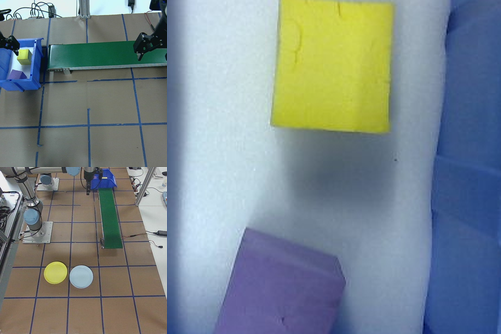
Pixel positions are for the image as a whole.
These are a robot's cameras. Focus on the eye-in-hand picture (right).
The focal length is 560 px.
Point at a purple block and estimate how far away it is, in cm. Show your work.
Position in the image: (278, 305)
Opposite edges: (226, 294), (332, 325)
Size in pixels = √((332 − 226)² + (325 − 294)²) = 110 px
True size ≈ 5.7 cm
Distance from the camera = focal length × true size / size in pixels = 560 × 5.7 / 110 = 29.0 cm
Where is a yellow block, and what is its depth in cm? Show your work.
Position in the image: (333, 63)
Opposite edges: (329, 130), (337, 0)
Size in pixels = √((337 − 329)² + (130 − 0)²) = 130 px
True size ≈ 6.1 cm
Distance from the camera = focal length × true size / size in pixels = 560 × 6.1 / 130 = 26.3 cm
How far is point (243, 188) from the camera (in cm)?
33.7
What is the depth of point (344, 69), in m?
0.27
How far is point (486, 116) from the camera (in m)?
0.26
